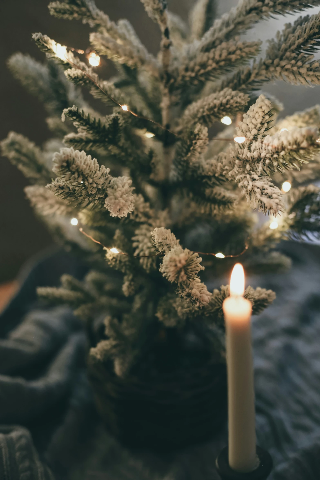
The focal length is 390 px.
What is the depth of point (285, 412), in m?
0.604
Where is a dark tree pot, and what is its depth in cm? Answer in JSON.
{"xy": [161, 405], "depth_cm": 49.2}
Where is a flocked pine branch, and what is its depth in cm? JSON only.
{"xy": [90, 183], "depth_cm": 33.3}
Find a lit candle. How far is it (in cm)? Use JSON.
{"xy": [240, 376], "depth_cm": 34.8}
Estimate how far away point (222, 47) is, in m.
0.410
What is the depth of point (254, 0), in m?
0.390
